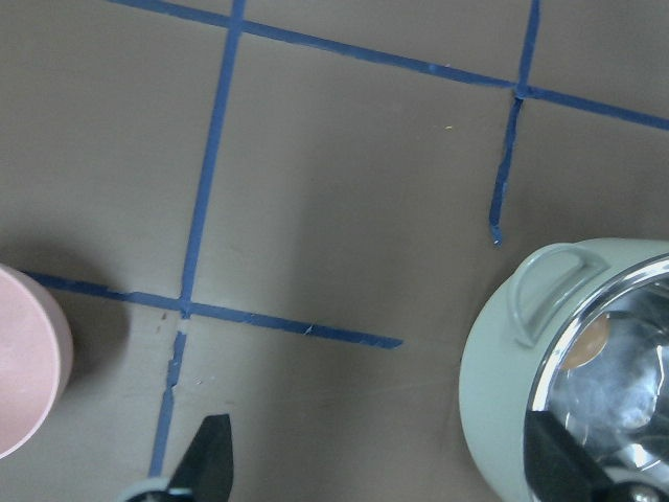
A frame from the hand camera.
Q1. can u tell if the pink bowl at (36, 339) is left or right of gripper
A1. left

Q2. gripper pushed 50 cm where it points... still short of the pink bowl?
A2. No.

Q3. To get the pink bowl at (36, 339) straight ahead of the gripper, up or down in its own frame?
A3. Down.

